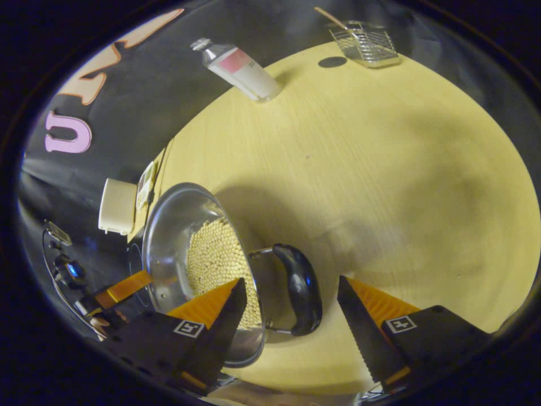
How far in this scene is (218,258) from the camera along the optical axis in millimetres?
251

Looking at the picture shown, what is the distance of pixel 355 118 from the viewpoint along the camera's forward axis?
0.183 metres

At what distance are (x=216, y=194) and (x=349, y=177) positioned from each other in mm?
209

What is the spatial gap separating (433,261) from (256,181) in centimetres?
24.0

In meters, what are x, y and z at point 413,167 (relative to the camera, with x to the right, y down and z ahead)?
(0.142, -0.042, 0.136)

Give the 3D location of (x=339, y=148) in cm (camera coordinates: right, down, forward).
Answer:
(7.8, -7.3, 18.9)

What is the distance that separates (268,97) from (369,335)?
36.0 cm

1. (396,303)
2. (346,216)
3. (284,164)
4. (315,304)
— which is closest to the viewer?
(396,303)

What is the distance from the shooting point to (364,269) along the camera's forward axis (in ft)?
0.481

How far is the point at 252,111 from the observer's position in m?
0.296

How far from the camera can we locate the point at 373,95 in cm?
17.2

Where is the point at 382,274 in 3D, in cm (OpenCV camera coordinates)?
(10.4, 7.7, 13.5)

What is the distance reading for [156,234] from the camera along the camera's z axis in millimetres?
276

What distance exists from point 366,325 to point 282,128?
27.2 centimetres

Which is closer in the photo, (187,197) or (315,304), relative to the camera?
(315,304)

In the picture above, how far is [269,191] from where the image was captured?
0.763 ft

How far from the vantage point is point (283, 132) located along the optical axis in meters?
0.242

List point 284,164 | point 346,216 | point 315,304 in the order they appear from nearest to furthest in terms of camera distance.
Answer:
point 315,304
point 346,216
point 284,164

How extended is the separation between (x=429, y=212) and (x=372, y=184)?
0.222ft

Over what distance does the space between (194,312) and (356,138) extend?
0.236 m

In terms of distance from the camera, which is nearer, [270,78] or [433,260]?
[433,260]

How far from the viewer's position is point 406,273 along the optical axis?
0.397 ft
